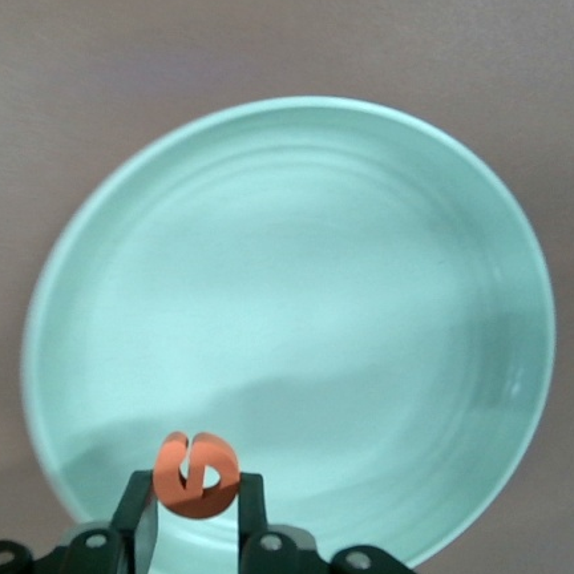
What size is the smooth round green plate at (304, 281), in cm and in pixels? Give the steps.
Real size ~ 19.3 cm
Edges: (39, 284), (552, 358)
Size in pixels = sqrt((552 - 39)**2 + (358 - 284)**2) = 518 px
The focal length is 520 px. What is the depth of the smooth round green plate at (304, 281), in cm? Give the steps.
Distance = focal length * real size / size in pixels = 520 * 19.3 / 518 = 19.4 cm
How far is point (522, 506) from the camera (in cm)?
24.6
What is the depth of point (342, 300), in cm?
20.5
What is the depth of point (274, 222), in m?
0.19
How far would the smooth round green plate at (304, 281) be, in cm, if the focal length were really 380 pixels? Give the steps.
Distance = focal length * real size / size in pixels = 380 * 19.3 / 518 = 14.2 cm
